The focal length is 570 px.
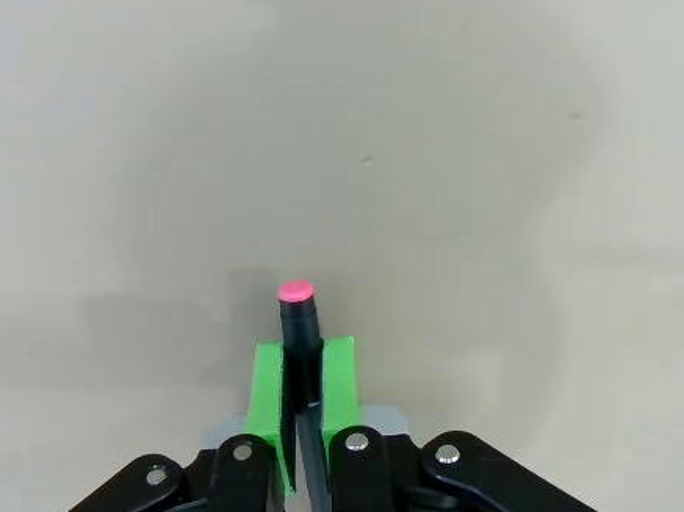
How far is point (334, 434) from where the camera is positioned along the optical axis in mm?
109

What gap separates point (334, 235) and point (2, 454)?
0.524 feet

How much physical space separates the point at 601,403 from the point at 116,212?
0.171 metres

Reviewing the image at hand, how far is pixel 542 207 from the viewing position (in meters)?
0.150

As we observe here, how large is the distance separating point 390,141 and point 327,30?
32 millimetres

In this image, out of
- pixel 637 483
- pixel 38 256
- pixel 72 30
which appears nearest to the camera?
pixel 72 30

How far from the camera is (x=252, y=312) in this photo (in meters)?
0.161

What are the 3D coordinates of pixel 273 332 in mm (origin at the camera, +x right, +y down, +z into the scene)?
(-20, 22, 164)

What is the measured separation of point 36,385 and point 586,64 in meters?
0.197

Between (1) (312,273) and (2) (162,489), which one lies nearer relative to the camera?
(2) (162,489)

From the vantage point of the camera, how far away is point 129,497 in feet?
0.301

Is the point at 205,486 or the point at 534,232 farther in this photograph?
the point at 534,232

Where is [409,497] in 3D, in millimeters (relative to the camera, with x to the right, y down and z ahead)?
(13, 46, 101)

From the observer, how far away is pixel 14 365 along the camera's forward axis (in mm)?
168

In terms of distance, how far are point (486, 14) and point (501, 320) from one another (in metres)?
0.087

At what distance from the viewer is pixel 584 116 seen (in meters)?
0.140

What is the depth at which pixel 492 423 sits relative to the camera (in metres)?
0.183

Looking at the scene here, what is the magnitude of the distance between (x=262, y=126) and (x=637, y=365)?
0.147m

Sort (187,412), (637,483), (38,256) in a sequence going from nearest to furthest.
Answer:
1. (38,256)
2. (187,412)
3. (637,483)

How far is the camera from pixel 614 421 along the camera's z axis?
187 mm

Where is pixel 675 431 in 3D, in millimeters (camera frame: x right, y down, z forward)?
(134, 71, 193)

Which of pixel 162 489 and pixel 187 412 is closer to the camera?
pixel 162 489

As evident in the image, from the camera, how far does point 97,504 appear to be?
0.089 metres
